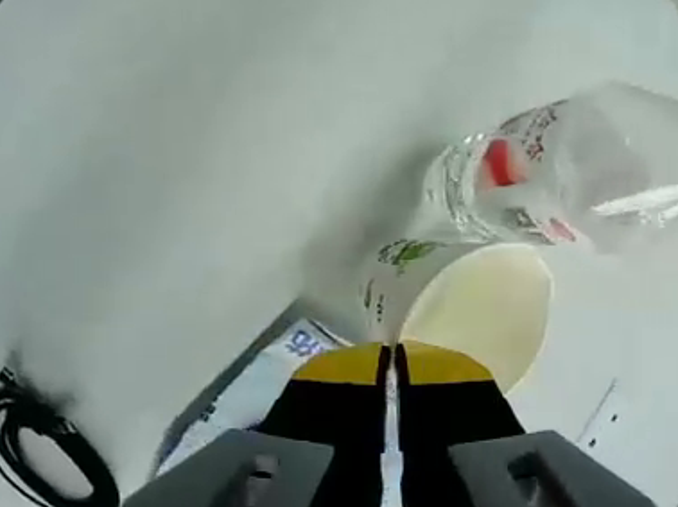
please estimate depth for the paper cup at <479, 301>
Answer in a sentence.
It's about 5.1 inches away.
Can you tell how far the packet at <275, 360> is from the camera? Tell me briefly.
Close to 7.5 inches.
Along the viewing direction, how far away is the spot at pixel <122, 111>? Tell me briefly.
About 6.7 inches.
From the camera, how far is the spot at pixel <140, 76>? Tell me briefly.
Maybe 6.6 inches.
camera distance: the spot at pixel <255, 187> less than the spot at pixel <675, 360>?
yep
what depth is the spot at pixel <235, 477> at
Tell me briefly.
Roughly 2.3 inches from the viewpoint.
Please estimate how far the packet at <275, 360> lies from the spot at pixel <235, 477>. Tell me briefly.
5.3 inches
